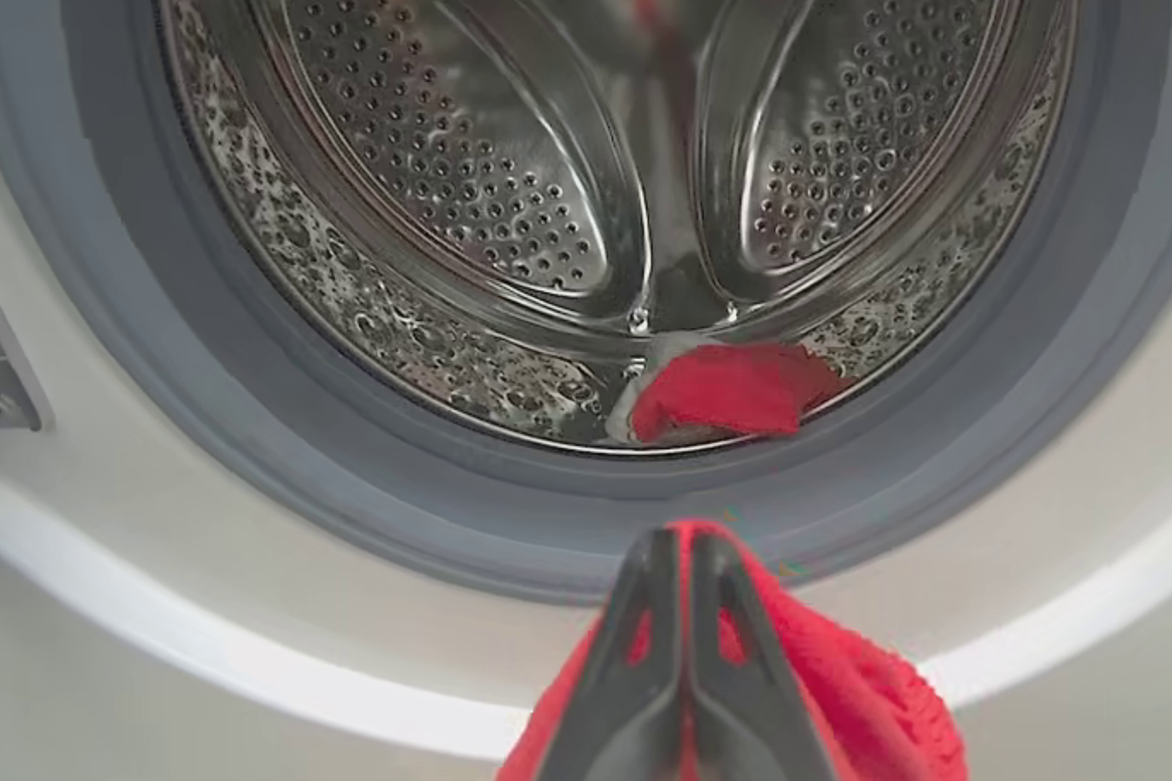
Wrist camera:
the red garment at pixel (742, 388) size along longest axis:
79 millimeters
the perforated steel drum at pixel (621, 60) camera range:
492 millimeters
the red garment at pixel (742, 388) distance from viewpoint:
316 millimeters
